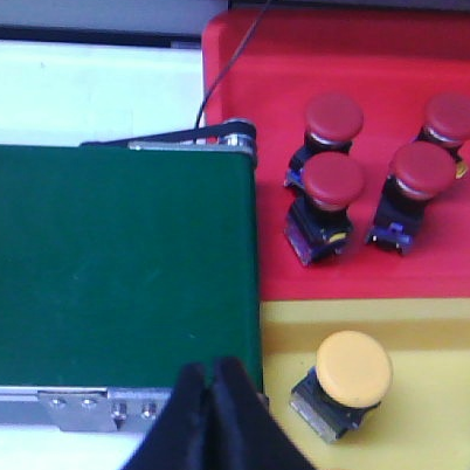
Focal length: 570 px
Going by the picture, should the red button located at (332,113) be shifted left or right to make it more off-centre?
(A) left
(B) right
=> B
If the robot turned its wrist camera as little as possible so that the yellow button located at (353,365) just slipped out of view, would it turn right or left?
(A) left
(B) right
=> A
